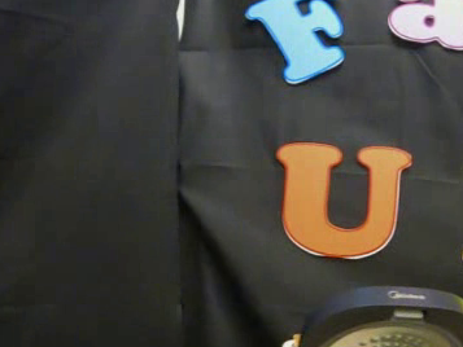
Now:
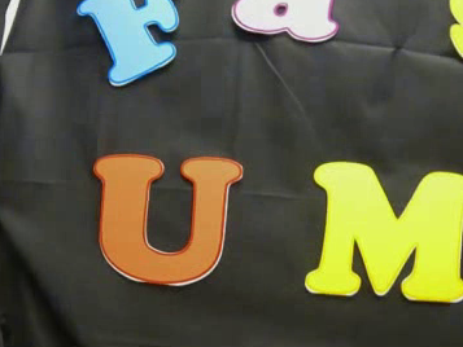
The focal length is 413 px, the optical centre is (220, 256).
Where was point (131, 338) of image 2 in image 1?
[309, 307]
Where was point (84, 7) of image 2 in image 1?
[252, 12]
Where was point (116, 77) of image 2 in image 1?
[291, 75]
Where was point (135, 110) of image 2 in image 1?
[311, 105]
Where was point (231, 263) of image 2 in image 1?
[401, 239]
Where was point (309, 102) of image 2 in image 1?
[461, 102]
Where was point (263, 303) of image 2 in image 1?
[426, 275]
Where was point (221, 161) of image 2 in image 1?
[392, 150]
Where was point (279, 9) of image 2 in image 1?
[428, 21]
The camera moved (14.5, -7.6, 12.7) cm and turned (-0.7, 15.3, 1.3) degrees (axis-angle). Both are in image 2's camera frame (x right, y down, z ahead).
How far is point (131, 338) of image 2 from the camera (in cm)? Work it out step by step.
In image 1: (309, 307)
Lens distortion: too large to triangulate
Depth ≈ 86.8 cm
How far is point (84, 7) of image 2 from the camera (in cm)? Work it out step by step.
In image 1: (252, 12)
Lens distortion: too large to triangulate
Depth ≈ 79.4 cm
